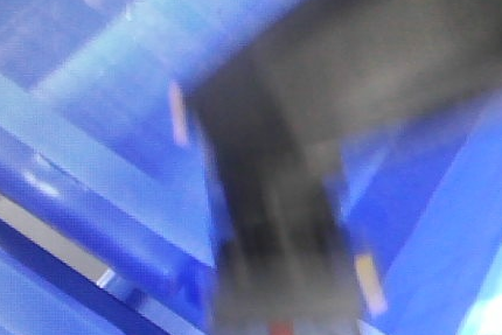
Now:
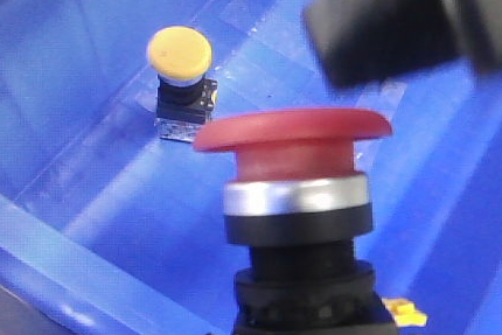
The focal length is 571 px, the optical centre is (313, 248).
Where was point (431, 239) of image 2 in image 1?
[369, 174]
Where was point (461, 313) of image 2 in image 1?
[392, 244]
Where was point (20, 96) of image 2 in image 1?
out of view
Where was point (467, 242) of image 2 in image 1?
[402, 180]
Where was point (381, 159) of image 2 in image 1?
hidden
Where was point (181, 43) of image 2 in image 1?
out of view
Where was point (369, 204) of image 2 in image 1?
moved
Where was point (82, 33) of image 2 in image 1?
out of view
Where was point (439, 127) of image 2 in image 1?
hidden
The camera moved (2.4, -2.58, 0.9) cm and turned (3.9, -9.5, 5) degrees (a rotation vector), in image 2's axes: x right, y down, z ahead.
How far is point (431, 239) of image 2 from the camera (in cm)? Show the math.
Same point in image 1: (369, 174)
Lens distortion: small
Corrected for the turn = (369, 174) rotated by (-3.9, 9.5, -5) degrees = (461, 203)
Shift in y = 203 - 239 = -36 px
Pixels from centre = 203 - 248 = -45 px
Depth = (focal length * move down - pixels from centre * move ahead) / shift = (571 * (-2.58) - (-45) * 0.9) / (-36) = (-1473.18 - (-40.5)) / (-36) = -1432.68 / (-36) = 39.8 cm
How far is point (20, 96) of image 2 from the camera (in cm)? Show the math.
Same point in image 1: out of view, so can't triangulate
Depth: about 33.1 cm
